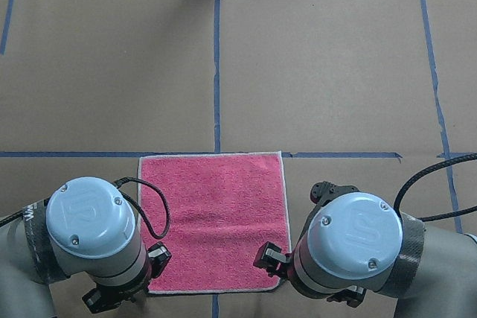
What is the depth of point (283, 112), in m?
0.93
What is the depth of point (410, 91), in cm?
94.5
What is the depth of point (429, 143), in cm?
90.4
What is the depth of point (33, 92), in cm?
93.7
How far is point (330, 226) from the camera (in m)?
0.46
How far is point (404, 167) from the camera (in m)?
0.90
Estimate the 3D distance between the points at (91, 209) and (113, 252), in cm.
5.2
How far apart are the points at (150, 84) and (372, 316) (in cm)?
55.5
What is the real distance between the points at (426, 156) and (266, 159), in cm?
27.8
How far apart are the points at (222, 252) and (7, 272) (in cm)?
39.4
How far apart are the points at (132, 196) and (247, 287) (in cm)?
24.6
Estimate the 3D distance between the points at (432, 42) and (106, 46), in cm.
61.6
